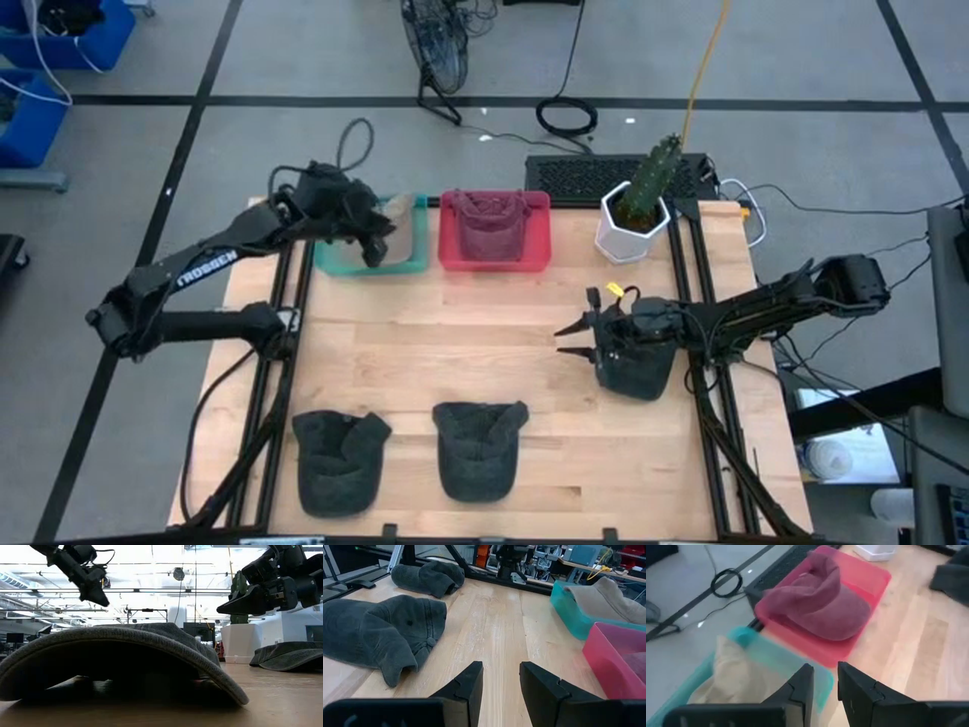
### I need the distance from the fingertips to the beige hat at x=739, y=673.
Measured from the fingertips, the beige hat at x=739, y=673 is 0.164 metres away.

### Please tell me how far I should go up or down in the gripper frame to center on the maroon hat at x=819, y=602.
For the arm to point straight at the maroon hat at x=819, y=602, its up/down shift in the gripper's own frame is 0.014 metres up.

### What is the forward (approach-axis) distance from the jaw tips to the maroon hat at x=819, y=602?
Along the gripper's pointing direction, the maroon hat at x=819, y=602 lies ahead of the fingertips by 0.201 metres.

